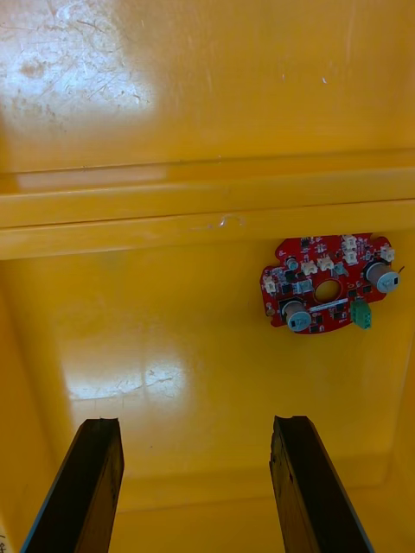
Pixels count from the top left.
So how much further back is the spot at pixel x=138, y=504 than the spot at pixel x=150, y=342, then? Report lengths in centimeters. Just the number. 6
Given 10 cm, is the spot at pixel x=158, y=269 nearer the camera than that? No.
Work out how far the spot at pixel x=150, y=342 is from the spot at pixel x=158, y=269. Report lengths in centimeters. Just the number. 6
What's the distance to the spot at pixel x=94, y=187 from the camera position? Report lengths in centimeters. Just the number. 15
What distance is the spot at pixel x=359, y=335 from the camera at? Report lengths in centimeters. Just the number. 26
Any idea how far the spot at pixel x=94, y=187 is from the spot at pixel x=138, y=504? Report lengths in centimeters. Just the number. 30
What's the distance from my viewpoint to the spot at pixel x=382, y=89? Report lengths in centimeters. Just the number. 20
